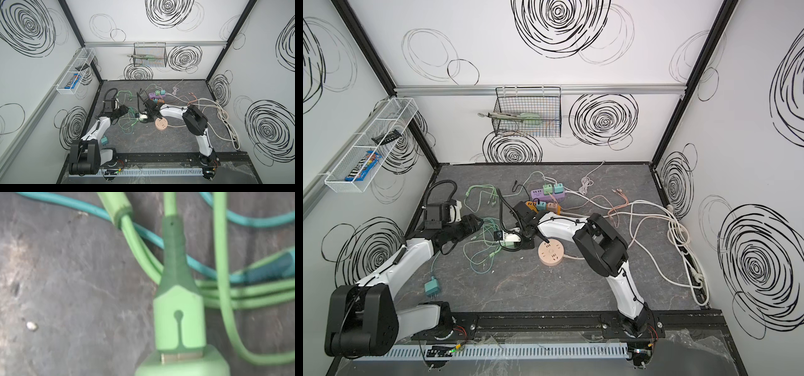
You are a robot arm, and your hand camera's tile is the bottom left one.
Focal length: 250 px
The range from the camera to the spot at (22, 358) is 10.6 centimeters.
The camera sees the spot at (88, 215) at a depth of 11.4 centimeters.
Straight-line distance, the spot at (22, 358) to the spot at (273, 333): 10.9 centimeters.
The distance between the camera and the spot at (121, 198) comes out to 10.3 centimeters.
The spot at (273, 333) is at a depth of 10.7 centimeters.
